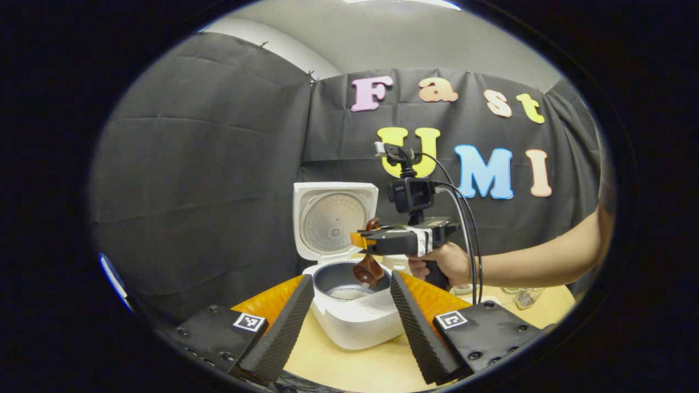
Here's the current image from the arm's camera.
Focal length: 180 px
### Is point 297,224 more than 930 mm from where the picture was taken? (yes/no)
no

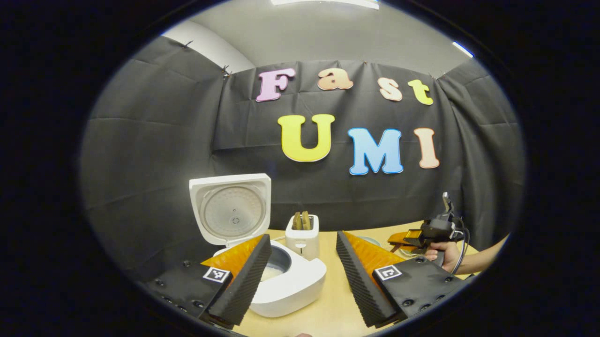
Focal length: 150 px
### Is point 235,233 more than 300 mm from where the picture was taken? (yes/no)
yes

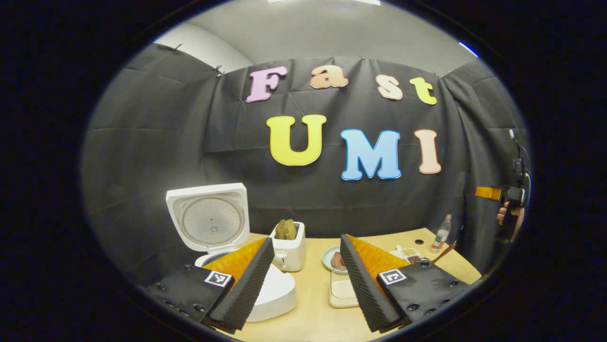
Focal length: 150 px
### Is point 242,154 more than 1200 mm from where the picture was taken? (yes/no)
no

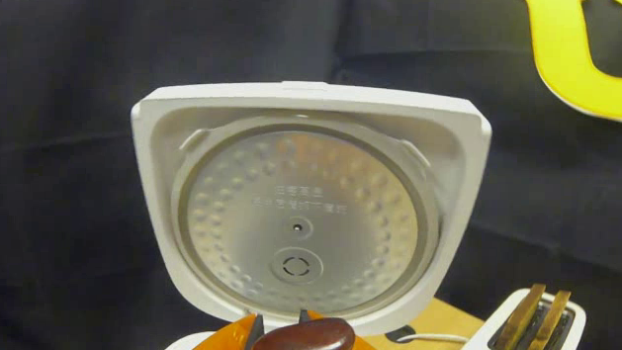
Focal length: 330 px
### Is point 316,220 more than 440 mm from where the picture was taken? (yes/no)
no

